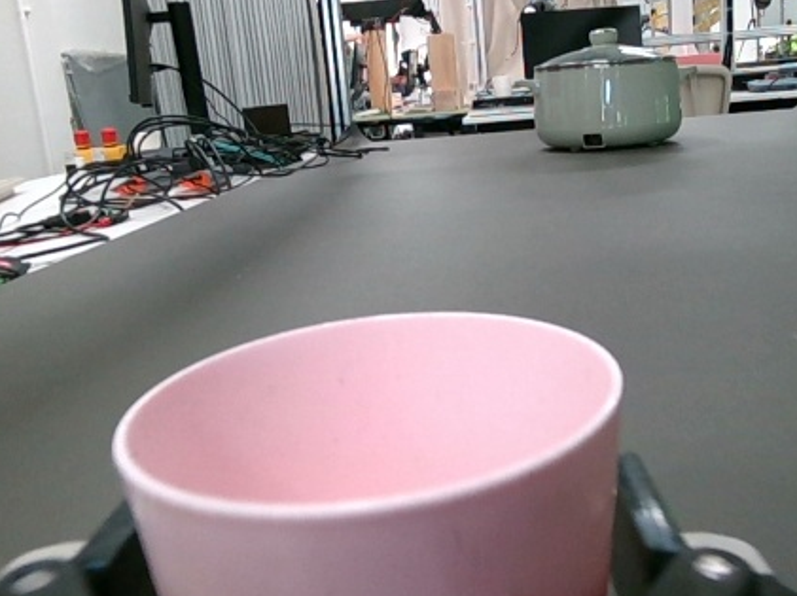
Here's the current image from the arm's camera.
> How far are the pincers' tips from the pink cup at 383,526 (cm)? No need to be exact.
8
